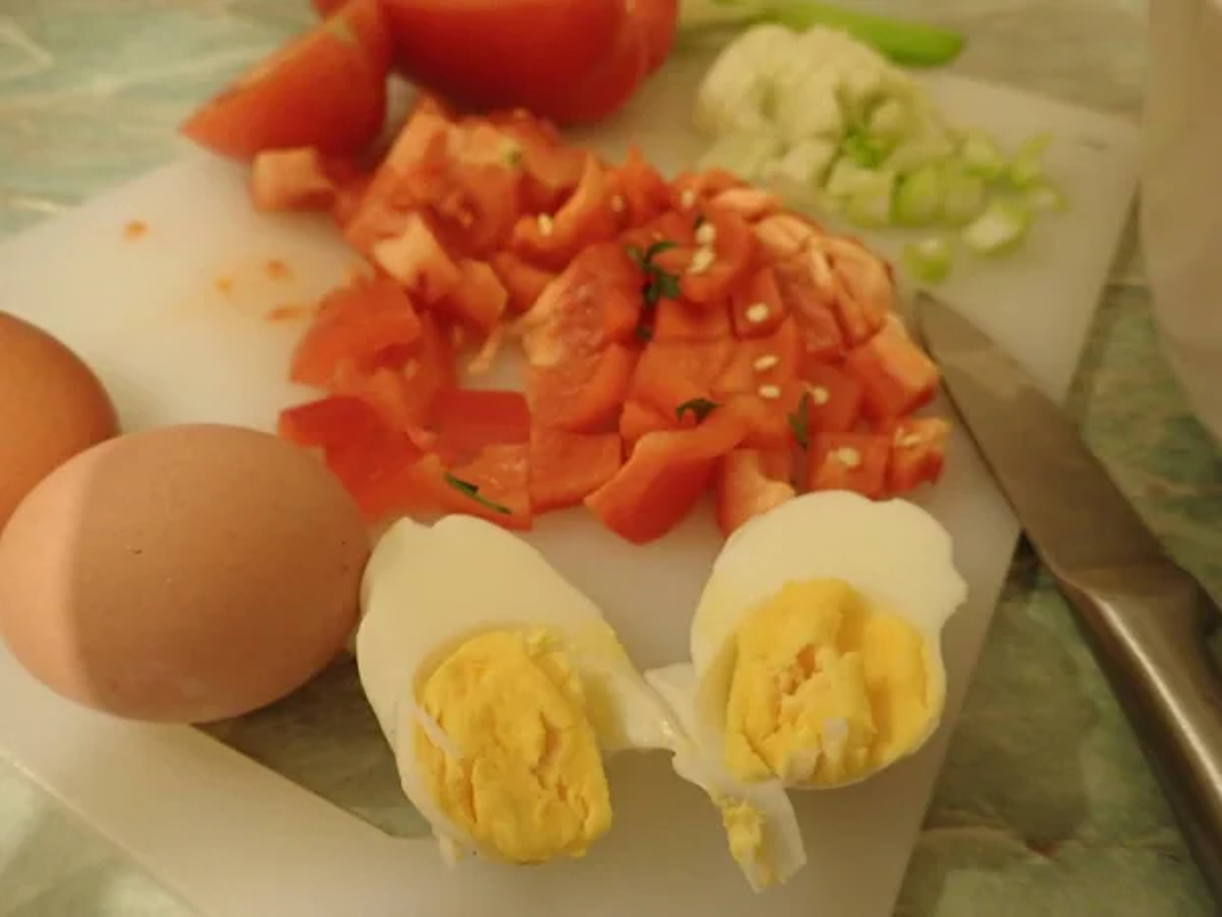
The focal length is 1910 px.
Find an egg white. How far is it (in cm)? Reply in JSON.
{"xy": [823, 551], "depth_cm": 27.9}
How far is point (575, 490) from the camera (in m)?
0.32
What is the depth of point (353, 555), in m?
0.28
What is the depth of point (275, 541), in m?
0.27
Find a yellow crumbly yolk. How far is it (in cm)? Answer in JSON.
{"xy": [514, 748], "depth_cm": 26.2}
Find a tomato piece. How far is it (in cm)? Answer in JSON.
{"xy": [667, 477], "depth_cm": 31.3}
